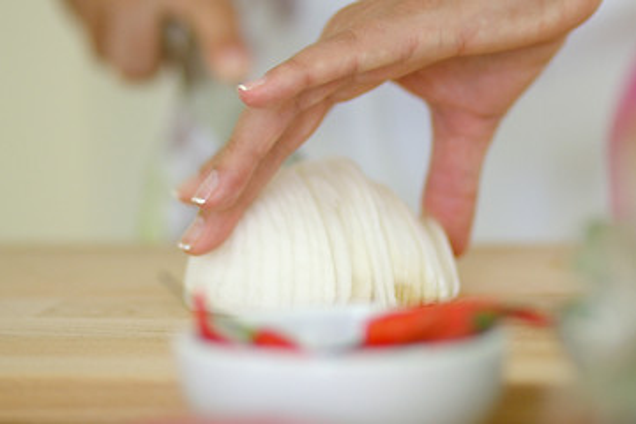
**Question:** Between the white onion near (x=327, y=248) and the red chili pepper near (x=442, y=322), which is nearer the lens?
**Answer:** The red chili pepper

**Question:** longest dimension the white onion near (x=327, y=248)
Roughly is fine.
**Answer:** Roughly 10 centimetres

